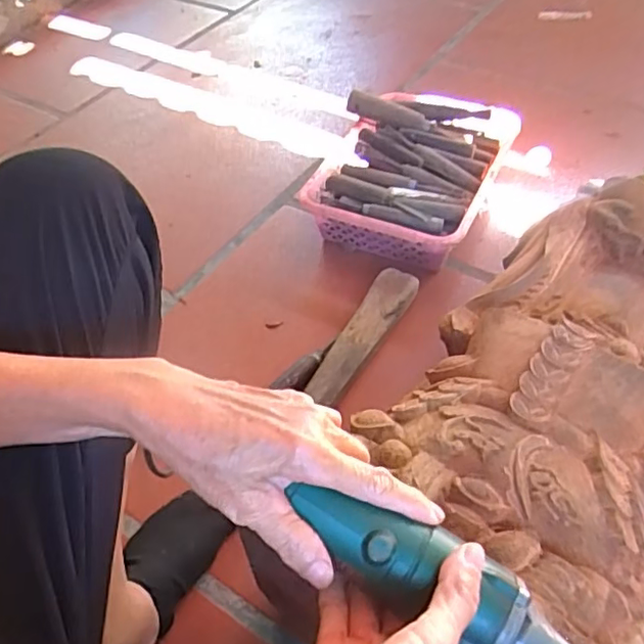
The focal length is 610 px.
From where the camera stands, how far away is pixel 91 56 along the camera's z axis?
139.7 cm

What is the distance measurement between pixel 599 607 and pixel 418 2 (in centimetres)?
137.5

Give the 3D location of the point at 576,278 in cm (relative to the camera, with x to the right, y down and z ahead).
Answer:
(26.4, -4.5, 63.7)

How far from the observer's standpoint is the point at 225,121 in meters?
1.150

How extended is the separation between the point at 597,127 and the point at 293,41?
663 millimetres

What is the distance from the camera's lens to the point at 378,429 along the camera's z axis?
0.471 meters

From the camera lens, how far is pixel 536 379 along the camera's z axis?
19.17 inches

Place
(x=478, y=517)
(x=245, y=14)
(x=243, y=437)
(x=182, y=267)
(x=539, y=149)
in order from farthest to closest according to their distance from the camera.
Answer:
(x=245, y=14), (x=539, y=149), (x=182, y=267), (x=478, y=517), (x=243, y=437)

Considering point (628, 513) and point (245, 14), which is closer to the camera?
point (628, 513)

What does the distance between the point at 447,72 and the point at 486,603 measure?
1.107 m

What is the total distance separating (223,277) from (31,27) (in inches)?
39.99

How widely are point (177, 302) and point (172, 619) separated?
1.380 feet

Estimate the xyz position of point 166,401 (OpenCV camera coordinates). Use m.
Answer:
(-0.079, 0.040, 0.309)

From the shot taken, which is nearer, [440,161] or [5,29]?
[440,161]

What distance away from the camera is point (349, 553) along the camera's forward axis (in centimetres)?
31.7

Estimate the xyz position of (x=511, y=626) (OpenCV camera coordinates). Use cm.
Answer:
(9.6, 15.4, 31.0)

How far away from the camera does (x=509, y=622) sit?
0.310m

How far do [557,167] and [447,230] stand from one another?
0.323m

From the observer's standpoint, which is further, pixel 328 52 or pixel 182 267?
pixel 328 52

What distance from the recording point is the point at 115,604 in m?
0.499

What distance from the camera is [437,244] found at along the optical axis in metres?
0.783

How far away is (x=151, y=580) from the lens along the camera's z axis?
0.548 metres

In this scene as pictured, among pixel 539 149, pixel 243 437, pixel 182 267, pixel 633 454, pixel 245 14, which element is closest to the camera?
pixel 243 437
